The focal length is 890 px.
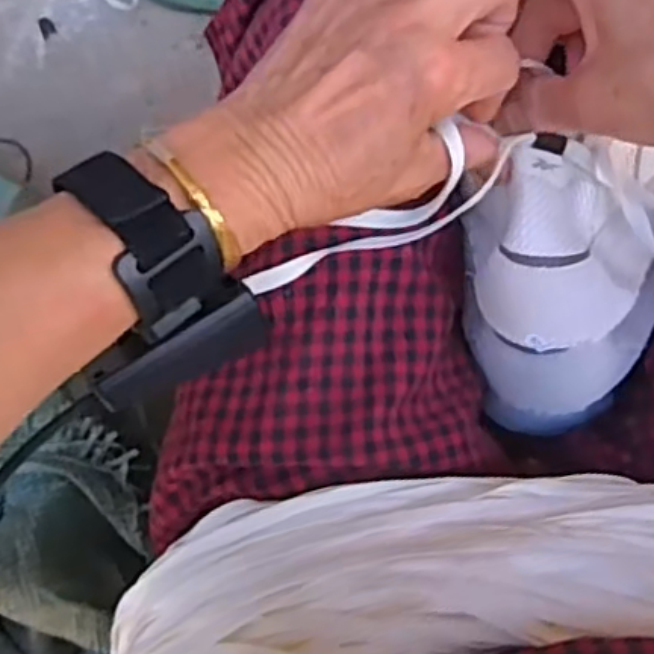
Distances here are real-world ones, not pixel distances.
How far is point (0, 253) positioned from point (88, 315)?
3.1 centimetres

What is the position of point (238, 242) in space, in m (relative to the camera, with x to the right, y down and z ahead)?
(-0.030, -0.029, 0.325)

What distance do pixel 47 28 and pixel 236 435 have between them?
0.736 m

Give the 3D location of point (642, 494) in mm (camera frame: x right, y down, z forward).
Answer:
(132, 70, 354)

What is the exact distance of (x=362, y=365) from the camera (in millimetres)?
404

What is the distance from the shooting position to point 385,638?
328 millimetres

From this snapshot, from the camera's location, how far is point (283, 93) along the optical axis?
0.334m

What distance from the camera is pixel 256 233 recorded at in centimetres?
33.1

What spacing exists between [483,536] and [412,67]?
178 mm

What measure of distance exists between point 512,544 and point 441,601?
0.035m

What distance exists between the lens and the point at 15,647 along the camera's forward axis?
53.7 cm

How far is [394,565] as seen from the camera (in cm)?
34.4

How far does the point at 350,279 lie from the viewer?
0.398 metres

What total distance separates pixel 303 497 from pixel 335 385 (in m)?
0.052

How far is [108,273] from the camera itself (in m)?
0.298

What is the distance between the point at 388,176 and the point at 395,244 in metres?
0.064

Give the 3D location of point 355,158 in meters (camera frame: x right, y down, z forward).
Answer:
(0.012, -0.061, 0.330)

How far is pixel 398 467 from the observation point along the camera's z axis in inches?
15.44
